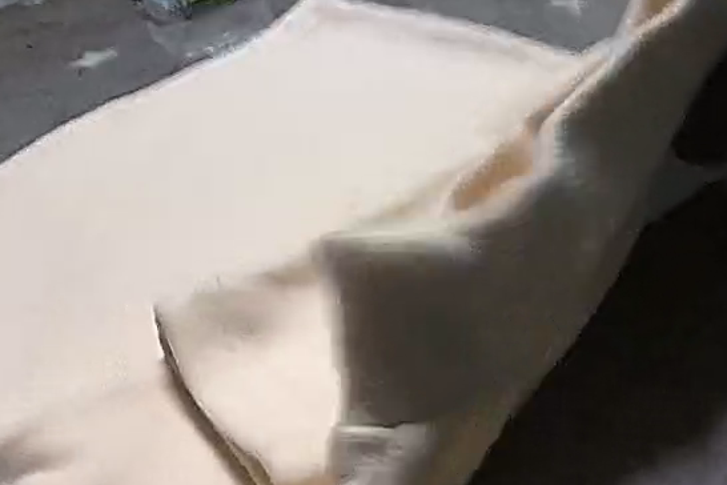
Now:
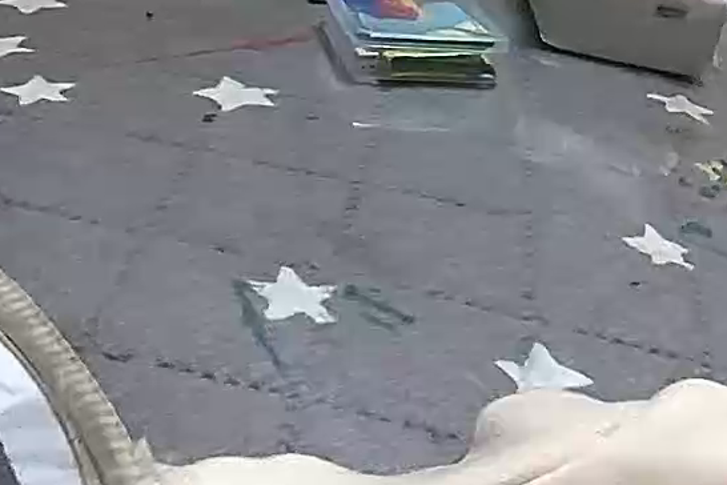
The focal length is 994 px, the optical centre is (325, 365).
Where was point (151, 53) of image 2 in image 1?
[37, 62]
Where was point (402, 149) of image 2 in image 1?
[201, 41]
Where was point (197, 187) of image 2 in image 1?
[80, 100]
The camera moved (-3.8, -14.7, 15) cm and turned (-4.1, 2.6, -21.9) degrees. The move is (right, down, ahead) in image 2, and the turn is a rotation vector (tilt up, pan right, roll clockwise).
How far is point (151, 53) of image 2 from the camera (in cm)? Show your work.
Match in image 1: (37, 62)
Lens distortion: too large to triangulate
Estimated depth ≈ 37.2 cm
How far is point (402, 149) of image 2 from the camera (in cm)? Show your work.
Match in image 1: (201, 41)
Lens distortion: too large to triangulate
Estimated depth ≈ 33.4 cm
